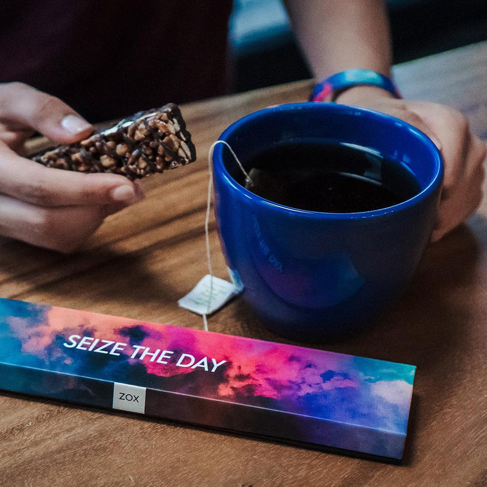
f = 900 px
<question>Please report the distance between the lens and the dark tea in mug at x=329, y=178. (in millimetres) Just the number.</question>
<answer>422</answer>
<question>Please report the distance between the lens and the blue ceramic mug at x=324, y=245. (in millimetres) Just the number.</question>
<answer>372</answer>
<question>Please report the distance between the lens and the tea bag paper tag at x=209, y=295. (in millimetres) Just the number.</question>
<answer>445</answer>
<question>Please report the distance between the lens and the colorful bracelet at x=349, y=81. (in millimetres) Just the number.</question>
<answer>549</answer>
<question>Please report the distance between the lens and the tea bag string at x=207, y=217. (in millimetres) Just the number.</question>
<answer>440</answer>
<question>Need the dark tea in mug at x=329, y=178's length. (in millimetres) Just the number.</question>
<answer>81</answer>
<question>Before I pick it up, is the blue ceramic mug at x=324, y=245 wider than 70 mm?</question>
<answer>Yes</answer>
